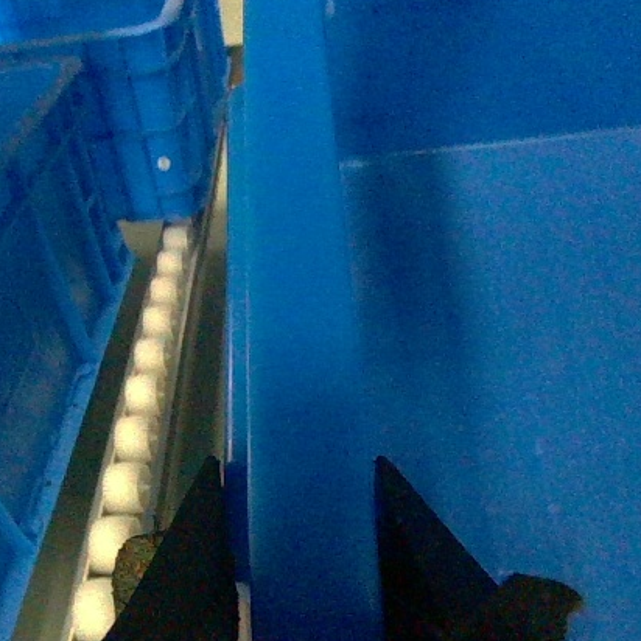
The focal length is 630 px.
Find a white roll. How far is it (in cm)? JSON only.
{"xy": [126, 479], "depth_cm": 36.9}
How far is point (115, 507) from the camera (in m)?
0.359
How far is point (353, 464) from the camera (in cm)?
7.7
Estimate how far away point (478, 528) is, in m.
0.214
